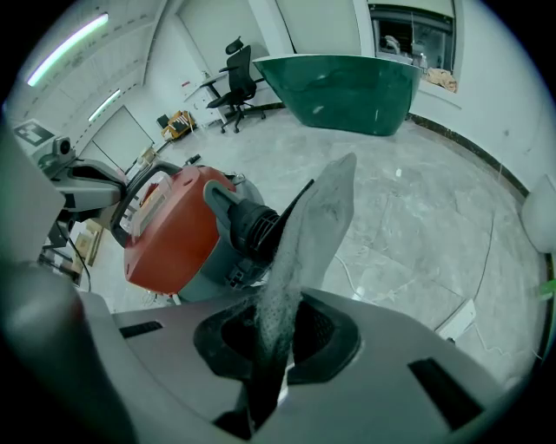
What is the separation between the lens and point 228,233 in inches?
5.37

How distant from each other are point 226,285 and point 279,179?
2.199 ft

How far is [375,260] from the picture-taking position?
39.8cm

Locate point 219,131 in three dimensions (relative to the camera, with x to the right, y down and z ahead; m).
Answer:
(-0.937, -1.440, 1.731)

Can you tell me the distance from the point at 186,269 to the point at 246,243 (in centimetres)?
7.7

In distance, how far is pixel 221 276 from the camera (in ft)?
0.511

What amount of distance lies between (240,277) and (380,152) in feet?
3.176

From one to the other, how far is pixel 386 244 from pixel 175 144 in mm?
4651

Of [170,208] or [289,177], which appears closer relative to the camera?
[170,208]

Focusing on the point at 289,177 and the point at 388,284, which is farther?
the point at 289,177

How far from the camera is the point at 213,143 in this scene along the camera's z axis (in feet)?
4.869

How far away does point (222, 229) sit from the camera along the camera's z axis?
13.6cm

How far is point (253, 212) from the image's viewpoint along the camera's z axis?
13.2 cm

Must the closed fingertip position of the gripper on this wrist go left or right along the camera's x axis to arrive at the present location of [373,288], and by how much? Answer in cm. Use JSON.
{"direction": "right", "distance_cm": 32.3}

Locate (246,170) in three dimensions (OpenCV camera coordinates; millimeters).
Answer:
(-231, -371, 887)

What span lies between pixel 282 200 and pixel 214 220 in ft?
1.760

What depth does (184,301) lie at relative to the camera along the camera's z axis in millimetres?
137

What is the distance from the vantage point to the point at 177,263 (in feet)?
0.383

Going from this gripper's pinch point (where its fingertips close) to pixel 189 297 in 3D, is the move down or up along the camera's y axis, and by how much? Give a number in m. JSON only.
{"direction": "down", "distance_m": 0.046}

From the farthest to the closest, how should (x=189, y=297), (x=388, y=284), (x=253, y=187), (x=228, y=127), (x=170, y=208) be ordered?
1. (x=228, y=127)
2. (x=388, y=284)
3. (x=253, y=187)
4. (x=189, y=297)
5. (x=170, y=208)

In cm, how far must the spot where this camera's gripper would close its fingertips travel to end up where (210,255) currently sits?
8.0

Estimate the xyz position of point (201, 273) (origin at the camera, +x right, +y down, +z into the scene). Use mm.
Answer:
(-91, 61, 137)

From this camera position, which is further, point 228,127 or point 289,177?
point 228,127

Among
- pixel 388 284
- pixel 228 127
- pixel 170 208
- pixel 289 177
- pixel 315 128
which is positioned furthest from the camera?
pixel 228 127

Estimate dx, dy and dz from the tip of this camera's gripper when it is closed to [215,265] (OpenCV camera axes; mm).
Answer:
(-70, 0, 40)

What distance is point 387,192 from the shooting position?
505 mm

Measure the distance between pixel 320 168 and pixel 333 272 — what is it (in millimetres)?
548
